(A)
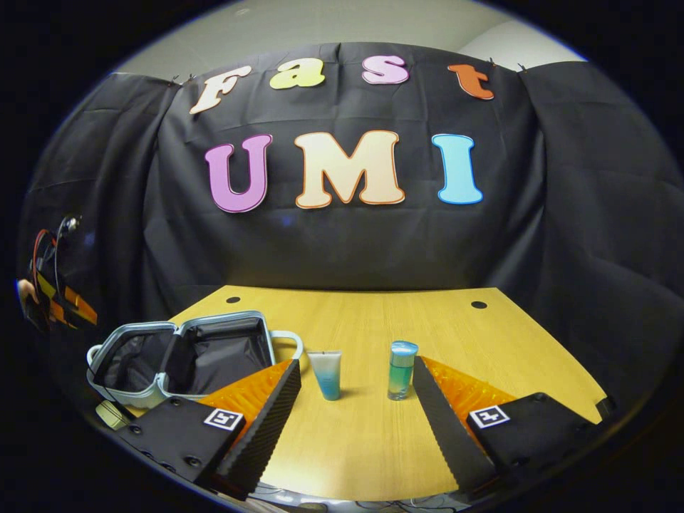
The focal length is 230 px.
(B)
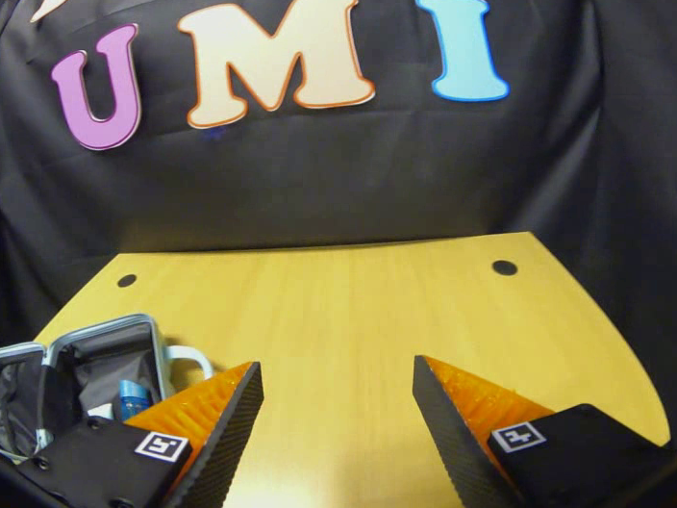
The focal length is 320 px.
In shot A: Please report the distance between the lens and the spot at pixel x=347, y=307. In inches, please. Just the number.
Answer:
28.3
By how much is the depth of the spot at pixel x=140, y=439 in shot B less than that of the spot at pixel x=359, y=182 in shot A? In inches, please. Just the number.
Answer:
26.5
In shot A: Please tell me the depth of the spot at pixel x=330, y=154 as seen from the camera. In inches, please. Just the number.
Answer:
28.4
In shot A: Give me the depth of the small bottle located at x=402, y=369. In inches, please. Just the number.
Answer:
11.7
